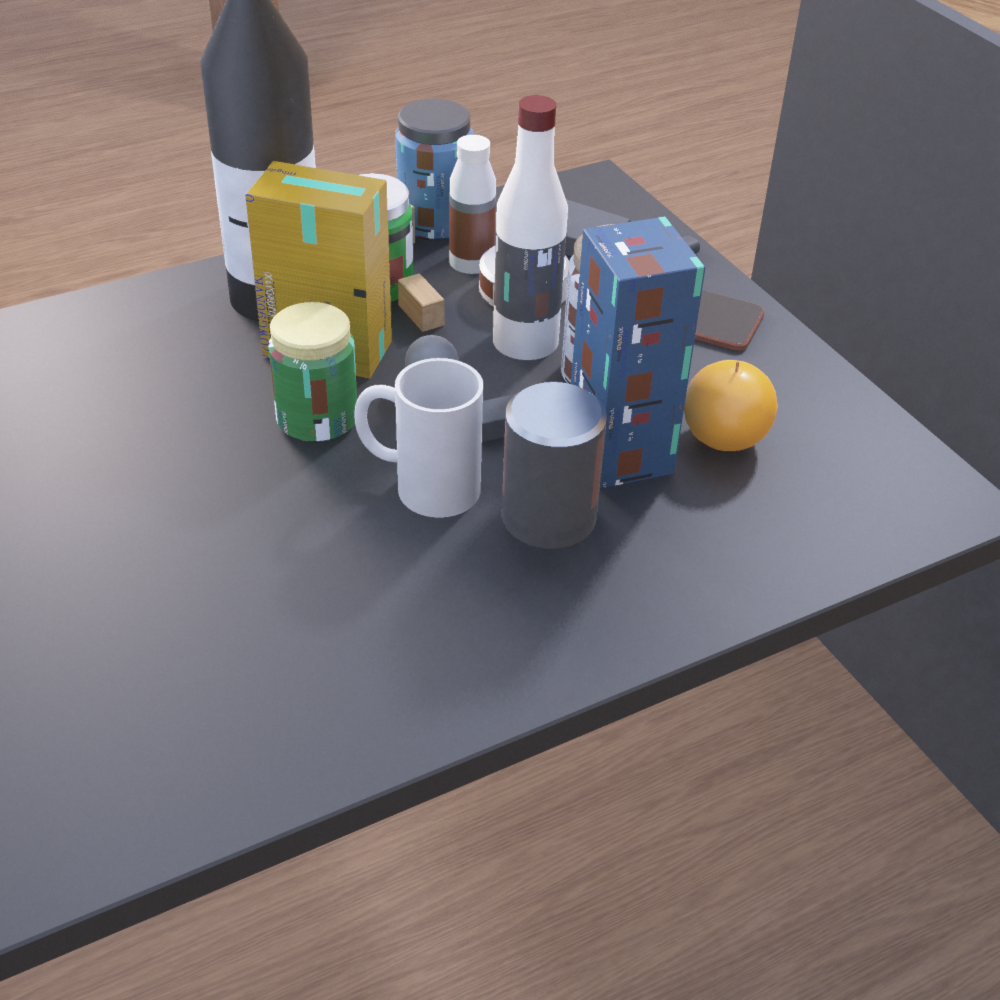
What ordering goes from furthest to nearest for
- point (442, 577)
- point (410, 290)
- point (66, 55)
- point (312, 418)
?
point (66, 55) → point (410, 290) → point (312, 418) → point (442, 577)

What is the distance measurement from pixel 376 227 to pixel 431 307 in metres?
0.127

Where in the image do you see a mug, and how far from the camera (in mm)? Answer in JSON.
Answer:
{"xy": [432, 435], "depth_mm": 1013}

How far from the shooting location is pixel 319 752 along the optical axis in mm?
899

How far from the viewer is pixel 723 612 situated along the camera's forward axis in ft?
3.288

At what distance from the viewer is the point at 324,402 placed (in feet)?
3.604

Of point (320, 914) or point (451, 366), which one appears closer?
point (451, 366)

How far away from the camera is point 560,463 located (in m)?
0.982

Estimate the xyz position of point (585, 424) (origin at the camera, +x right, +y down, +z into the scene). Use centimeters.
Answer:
(6.2, -5.4, 98.4)

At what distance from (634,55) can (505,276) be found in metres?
2.232

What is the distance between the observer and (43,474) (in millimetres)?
1093

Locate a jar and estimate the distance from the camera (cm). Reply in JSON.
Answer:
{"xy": [430, 160], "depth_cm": 130.0}

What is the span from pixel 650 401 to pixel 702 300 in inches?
10.66

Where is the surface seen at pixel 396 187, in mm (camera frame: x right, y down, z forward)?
(-94, -283, 1239)

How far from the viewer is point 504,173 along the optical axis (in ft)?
9.138

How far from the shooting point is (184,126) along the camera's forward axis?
289.4cm

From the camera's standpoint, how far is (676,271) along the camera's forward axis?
0.975 metres

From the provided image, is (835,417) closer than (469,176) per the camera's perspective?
Yes

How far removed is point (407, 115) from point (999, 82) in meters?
0.562
